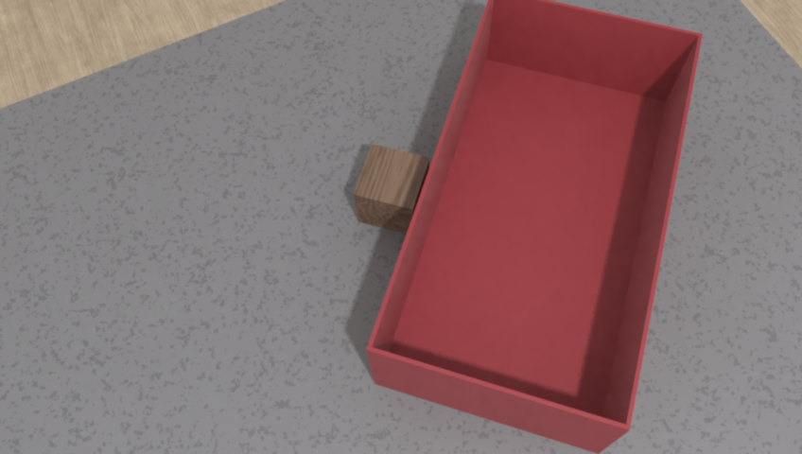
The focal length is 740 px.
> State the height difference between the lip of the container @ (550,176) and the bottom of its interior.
64 millimetres
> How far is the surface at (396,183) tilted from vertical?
90 degrees
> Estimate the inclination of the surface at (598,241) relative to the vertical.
90 degrees
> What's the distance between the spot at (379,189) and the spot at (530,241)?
95 millimetres
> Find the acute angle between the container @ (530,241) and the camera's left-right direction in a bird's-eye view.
72 degrees
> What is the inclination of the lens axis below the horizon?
64 degrees
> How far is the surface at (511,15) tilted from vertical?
0 degrees
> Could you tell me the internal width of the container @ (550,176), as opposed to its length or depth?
119 millimetres
